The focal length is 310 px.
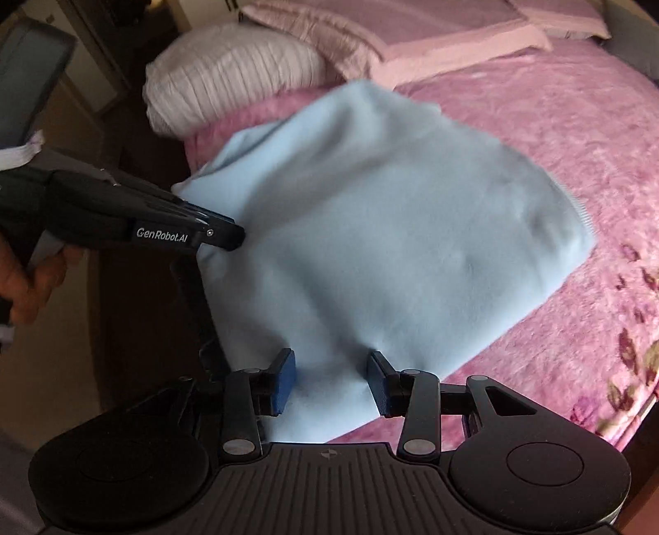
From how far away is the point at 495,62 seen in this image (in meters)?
0.499

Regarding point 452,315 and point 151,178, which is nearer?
point 452,315

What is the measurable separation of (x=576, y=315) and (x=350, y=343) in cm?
30.4

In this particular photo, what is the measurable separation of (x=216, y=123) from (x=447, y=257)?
525 millimetres

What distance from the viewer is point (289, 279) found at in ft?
0.505

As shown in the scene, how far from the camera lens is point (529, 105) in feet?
1.436

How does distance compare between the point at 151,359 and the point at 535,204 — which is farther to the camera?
the point at 151,359

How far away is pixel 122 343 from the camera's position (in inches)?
35.95

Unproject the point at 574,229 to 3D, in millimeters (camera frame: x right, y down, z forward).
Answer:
(158, -39, 150)

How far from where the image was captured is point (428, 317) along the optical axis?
140mm

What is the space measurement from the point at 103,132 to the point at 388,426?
6.188 feet

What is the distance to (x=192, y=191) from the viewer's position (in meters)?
0.193

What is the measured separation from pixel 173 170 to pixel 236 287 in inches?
52.92

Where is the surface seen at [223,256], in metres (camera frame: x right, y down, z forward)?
(-0.061, -0.019, 0.170)

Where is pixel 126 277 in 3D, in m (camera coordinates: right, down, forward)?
(-0.790, -0.042, 1.018)

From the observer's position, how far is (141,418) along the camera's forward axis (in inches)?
2.23

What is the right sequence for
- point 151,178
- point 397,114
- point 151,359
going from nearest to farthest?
point 397,114 → point 151,359 → point 151,178

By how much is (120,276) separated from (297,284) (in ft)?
3.938

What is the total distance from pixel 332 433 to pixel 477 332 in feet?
0.274

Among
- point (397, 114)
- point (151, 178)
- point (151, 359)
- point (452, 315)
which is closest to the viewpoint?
point (452, 315)

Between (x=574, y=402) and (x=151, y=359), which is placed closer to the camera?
(x=574, y=402)

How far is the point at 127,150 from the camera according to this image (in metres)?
1.395

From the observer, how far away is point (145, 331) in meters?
0.916
